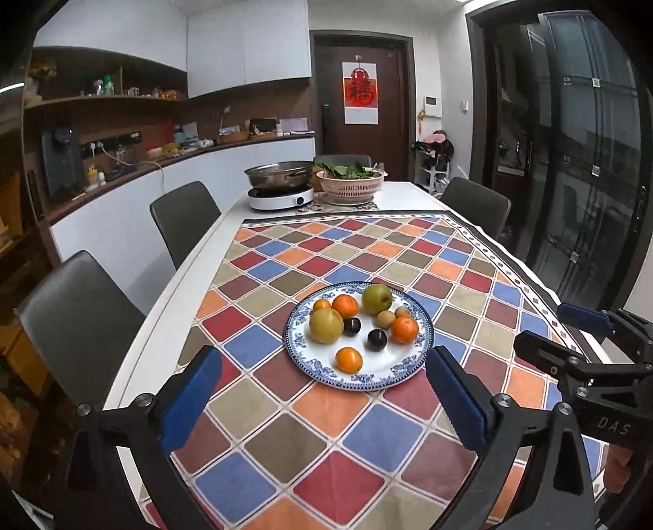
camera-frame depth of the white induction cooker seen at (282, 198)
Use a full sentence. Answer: Measured from the camera, the white induction cooker seen at (282, 198) is 81.0 centimeters away.
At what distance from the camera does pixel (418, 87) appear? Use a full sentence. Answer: From the viewpoint of this photo, pixel (418, 87) is 174.9 centimeters away.
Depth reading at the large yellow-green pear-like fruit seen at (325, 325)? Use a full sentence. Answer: The large yellow-green pear-like fruit seen at (325, 325) has a depth from the camera of 33.2 centimeters.
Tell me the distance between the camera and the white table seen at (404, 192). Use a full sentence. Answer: From the viewpoint of this photo, the white table seen at (404, 192) is 105.0 centimeters away.
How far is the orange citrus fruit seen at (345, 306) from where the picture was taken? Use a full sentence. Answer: The estimated depth of the orange citrus fruit seen at (345, 306) from the camera is 37.6 centimeters.
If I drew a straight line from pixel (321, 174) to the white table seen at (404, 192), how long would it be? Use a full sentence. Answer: Pixel (321, 174) and the white table seen at (404, 192) are 40.8 centimeters apart.
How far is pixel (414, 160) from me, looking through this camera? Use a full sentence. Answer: The range from the camera to pixel (414, 160) is 214.6 centimeters.
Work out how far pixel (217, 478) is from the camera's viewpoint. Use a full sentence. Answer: In camera coordinates, pixel (217, 478) has a depth of 18.6 centimeters.
